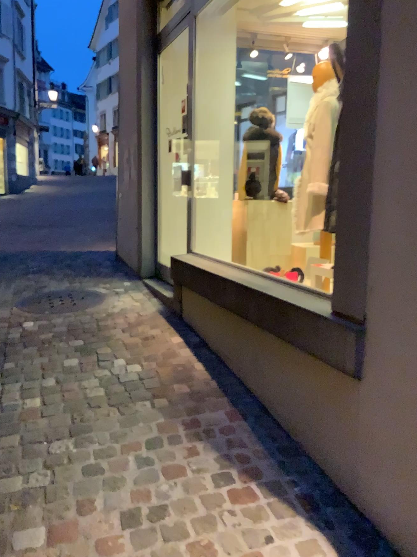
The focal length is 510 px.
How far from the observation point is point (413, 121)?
4.72 ft

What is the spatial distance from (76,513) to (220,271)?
5.06ft

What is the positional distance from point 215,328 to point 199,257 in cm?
59

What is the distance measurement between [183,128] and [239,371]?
206cm

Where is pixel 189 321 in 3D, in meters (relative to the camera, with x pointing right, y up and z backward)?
(-0.13, -0.30, -3.54)

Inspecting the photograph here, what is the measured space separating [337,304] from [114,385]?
137cm

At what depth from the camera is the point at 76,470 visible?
200 centimetres

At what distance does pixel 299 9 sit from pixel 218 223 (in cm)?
220

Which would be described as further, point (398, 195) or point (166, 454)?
point (166, 454)

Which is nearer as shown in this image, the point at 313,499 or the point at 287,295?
the point at 313,499

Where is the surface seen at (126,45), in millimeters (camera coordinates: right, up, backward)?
(-807, 2272, -4896)

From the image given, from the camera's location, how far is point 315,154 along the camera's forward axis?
3582mm

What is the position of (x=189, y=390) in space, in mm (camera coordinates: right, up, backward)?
(-96, -580, -2658)

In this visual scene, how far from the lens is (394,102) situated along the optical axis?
5.02ft

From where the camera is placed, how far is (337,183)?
181cm

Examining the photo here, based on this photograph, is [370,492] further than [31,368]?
No

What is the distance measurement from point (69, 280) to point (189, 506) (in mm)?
3347

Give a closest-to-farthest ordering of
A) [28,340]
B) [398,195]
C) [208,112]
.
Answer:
[398,195], [28,340], [208,112]

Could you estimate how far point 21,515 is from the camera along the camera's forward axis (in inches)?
69.7

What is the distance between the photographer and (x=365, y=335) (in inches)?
66.9

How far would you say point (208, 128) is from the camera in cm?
377

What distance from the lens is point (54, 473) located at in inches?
78.1

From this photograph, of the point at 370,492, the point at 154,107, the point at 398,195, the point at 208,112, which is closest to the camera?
the point at 398,195
